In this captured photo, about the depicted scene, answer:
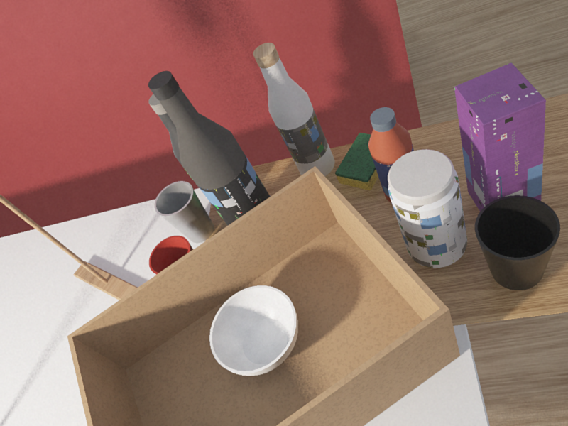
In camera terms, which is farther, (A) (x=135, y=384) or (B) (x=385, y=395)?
(A) (x=135, y=384)

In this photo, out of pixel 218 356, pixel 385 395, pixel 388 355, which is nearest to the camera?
pixel 388 355

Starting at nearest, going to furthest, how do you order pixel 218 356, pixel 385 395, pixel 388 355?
pixel 388 355
pixel 385 395
pixel 218 356

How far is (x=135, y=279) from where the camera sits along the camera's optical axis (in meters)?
0.827

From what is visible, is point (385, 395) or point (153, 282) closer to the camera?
point (385, 395)

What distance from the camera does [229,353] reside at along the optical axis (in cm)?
65.9

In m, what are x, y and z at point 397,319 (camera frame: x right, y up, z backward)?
(0.140, -0.131, -0.627)

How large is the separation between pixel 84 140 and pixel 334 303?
2.821 feet

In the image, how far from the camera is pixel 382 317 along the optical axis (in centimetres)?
63.6

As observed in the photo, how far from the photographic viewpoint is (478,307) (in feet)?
1.982

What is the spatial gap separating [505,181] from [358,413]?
1.011 ft

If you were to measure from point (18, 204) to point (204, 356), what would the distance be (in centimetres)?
102.3

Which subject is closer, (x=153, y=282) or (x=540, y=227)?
(x=540, y=227)

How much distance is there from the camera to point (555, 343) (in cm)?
128.6

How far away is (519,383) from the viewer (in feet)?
4.135

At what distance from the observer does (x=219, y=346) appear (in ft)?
2.146

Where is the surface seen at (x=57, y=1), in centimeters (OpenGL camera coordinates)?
(-42.8, 40.1, -96.9)

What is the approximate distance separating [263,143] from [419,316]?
74.1 centimetres

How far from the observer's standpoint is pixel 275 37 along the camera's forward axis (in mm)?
1029

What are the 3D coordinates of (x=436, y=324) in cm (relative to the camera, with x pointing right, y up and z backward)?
(14.8, -10.8, -49.7)

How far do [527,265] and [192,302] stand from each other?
421 millimetres

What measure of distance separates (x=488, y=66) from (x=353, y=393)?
5.738ft

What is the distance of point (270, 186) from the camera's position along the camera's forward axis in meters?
0.842
